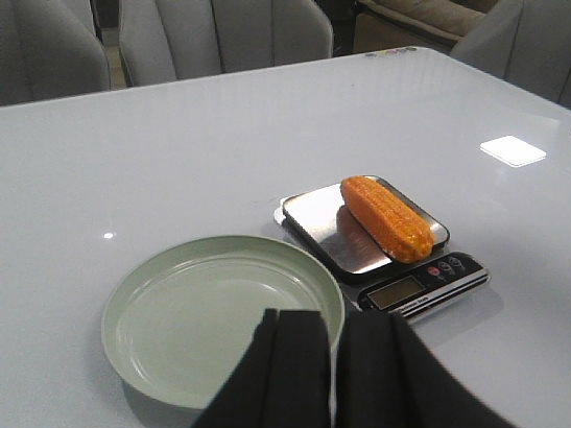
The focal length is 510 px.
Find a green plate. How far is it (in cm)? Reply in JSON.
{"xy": [182, 317], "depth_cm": 44.5}
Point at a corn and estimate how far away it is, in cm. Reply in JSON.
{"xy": [402, 234], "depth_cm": 45.9}
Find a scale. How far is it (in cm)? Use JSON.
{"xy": [413, 289], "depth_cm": 47.4}
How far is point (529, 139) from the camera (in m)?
0.81
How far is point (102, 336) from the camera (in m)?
0.39
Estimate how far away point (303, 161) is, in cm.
70.6
